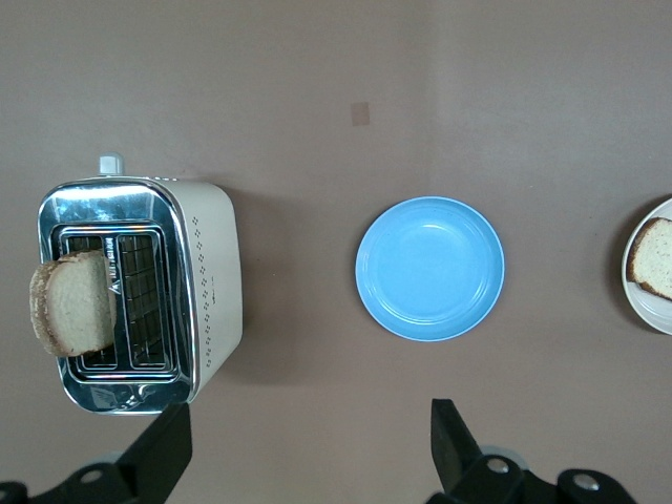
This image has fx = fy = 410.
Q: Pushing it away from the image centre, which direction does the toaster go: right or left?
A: Left
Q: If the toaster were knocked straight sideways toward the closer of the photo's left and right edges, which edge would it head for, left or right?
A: Left
